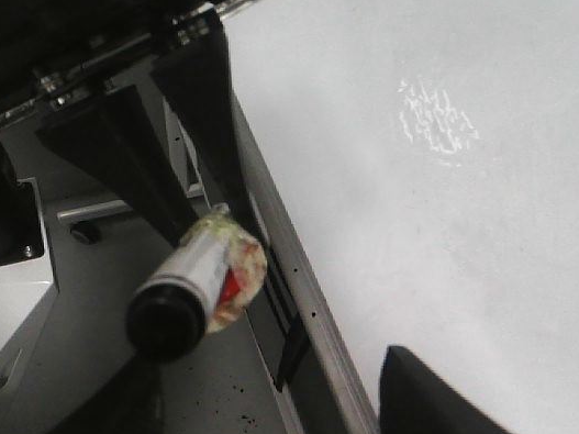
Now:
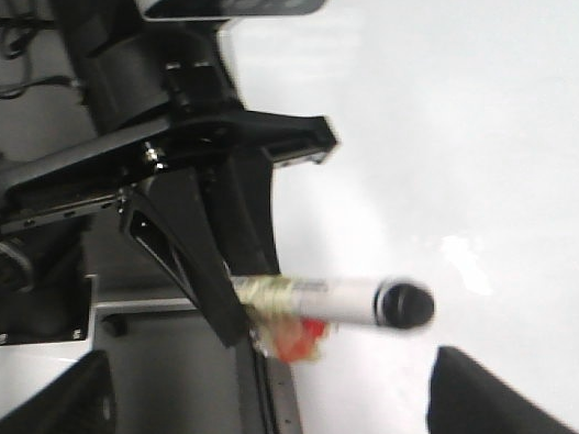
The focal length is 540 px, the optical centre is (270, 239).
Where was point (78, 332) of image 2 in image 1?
[29, 249]
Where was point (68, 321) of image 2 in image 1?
[12, 238]
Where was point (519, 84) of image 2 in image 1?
out of view
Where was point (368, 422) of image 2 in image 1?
[417, 297]
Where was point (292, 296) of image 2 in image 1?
moved
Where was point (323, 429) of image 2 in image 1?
[358, 314]
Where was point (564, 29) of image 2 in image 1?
out of view
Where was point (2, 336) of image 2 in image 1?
out of view
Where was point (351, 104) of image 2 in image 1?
out of view
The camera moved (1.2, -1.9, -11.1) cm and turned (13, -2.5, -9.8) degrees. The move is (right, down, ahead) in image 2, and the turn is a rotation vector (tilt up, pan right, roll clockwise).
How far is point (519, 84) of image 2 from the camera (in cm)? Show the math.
Match in image 1: out of view, so can't triangulate
Estimated depth: about 45.8 cm
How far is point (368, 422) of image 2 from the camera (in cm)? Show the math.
Match in image 1: (417, 297)
Lens distortion: small
Without the rotation = (417, 297) rotated by (-13, 2.5, 9.8) degrees = (428, 456)
Disparity in x = 428 - 368 = 60 px
Pixels from centre = 428 - 270 = 158 px
Depth = (focal length * move right - pixels from centre * move ahead) / disparity = (540 * 1.2 - 158 * (-11.1)) / 60 = (648 - (-1753.8)) / 60 = 2401.8 / 60 = 40.0 cm
